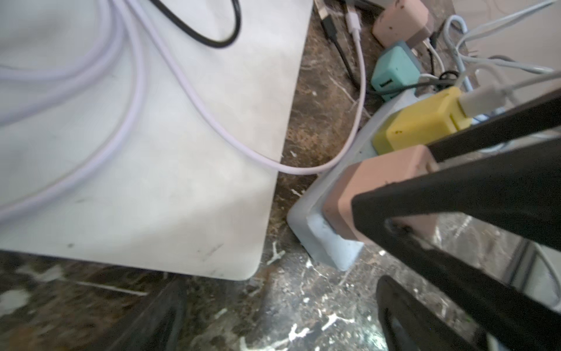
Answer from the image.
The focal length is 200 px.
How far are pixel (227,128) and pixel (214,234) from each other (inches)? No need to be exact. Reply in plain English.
2 in
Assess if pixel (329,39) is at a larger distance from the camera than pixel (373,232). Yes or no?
Yes
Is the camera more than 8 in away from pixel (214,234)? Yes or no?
No
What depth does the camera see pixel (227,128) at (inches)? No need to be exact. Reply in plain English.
Estimated at 4 in.
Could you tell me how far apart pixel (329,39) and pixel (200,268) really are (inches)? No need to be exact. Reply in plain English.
Around 8 in.
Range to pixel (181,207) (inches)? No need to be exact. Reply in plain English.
About 4 in from the camera.
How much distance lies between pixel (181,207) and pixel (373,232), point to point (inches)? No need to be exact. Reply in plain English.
~3 in
